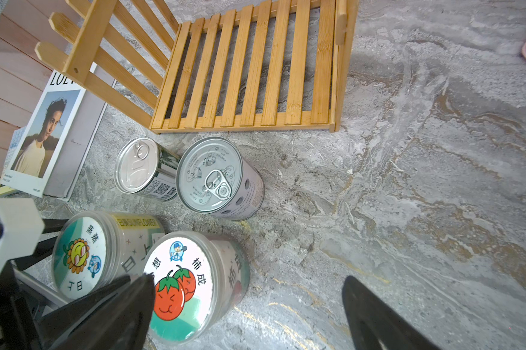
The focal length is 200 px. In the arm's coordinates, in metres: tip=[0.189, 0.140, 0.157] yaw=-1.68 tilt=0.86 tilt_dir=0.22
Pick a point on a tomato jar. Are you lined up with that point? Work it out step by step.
Tomato jar: at (198, 266)
Where the gripper would land if lowered straight down: (294, 263)
Error right in the image ~ -0.069 m
Error up in the image ~ 0.002 m
Image right, in the arm's axes = (cos(yaw), sin(yaw)) = (cos(-1.68), sin(-1.68)) = (-0.109, -0.994)
Image up, in the arm's axes = (-sin(yaw), cos(yaw)) = (0.994, -0.109)
Move = error right * image right + error up * image up = -0.069 * (-0.109, -0.994) + 0.002 * (0.994, -0.109) = (0.010, 0.068) m
New position = tip + move = (0.189, 0.140) + (0.010, 0.068) = (0.199, 0.208) m
Length of the move = sqrt(0.010**2 + 0.068**2) = 0.069 m
Lined up (within 0.02 m)? 0.069 >= 0.02, so no
